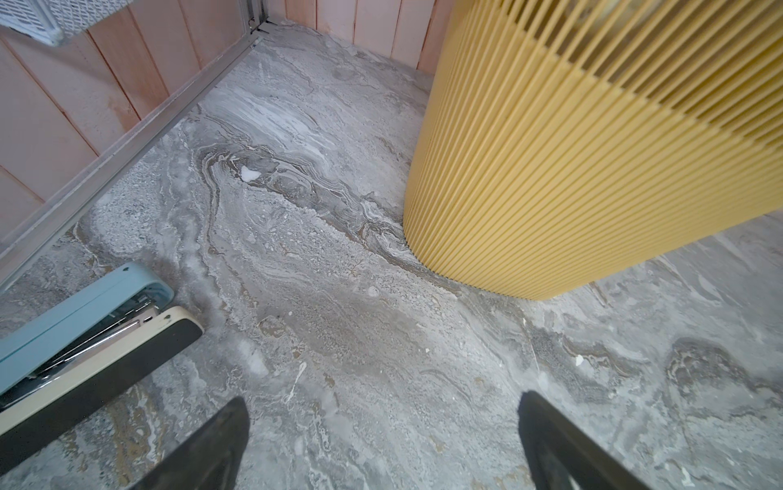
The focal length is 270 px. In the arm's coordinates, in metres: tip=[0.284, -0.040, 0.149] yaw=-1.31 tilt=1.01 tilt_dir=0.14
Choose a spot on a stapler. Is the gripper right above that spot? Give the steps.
Stapler: pixel (88, 349)
Where the gripper would land: (346, 420)
Offset right in the image: about -0.173 m
Offset up in the image: about 0.037 m
Image right, in the arm's axes = (cos(yaw), sin(yaw)) = (cos(-1.31), sin(-1.31)) = (0.258, -0.966)
Image up, in the arm's axes = (-sin(yaw), cos(yaw)) = (0.966, 0.258)
Move = offset right * image right + offset up * image up = -0.173 * (0.258, -0.966) + 0.037 * (0.966, 0.258) = (-0.009, 0.177) m
Target = tip + move = (0.284, -0.040) + (-0.009, 0.177) = (0.275, 0.137) m
Distance to move = sqrt((-0.009)^2 + 0.177^2) = 0.177 m
Lined up (within 0.02 m)? 0.177 >= 0.02, so no
